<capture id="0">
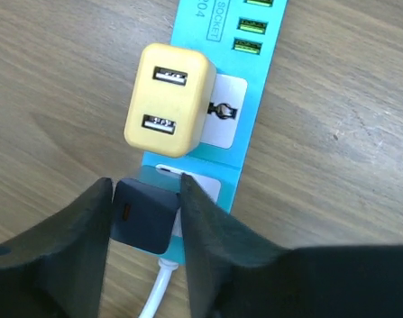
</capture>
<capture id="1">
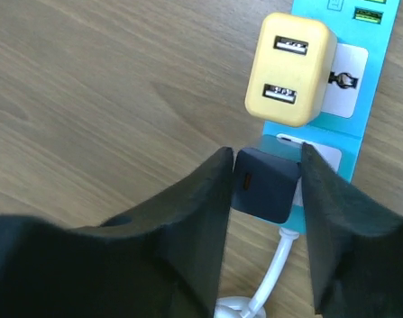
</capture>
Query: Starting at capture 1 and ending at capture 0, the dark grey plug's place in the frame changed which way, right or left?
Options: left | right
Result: left
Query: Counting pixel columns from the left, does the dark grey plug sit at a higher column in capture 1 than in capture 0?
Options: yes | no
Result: yes
